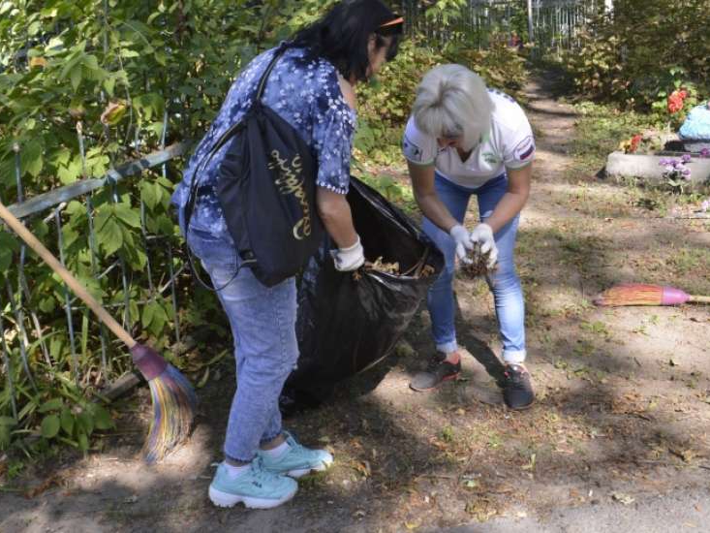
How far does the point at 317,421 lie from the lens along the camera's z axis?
3196mm

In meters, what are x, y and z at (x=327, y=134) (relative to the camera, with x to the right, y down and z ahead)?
(-0.07, -0.35, 2.14)

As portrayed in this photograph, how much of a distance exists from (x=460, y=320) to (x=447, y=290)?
2.89ft

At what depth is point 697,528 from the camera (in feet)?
8.17

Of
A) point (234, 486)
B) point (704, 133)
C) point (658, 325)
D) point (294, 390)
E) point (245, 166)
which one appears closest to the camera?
point (245, 166)

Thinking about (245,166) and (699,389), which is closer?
(245,166)

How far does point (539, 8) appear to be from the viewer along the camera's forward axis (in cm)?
1567

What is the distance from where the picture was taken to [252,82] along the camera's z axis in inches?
86.3

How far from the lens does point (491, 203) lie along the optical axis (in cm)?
313

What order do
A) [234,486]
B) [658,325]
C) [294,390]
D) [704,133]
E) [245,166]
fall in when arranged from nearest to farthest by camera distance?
[245,166]
[234,486]
[294,390]
[658,325]
[704,133]

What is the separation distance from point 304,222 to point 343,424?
124 cm

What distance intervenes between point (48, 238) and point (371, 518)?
63.1 inches

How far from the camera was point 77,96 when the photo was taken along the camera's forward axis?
2.84 m

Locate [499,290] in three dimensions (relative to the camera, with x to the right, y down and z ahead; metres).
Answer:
(0.57, 0.09, 3.15)

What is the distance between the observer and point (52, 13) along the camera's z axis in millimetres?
2865

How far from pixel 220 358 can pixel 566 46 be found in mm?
12648

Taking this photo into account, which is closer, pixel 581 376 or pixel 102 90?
pixel 102 90

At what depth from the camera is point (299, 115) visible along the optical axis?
7.02 ft

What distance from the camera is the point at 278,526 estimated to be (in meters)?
2.60

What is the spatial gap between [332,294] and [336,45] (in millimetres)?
968

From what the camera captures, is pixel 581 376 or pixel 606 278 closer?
pixel 581 376

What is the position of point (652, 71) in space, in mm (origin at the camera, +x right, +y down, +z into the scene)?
(3604, -2367, 9551)

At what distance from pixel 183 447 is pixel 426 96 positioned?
1.58 m
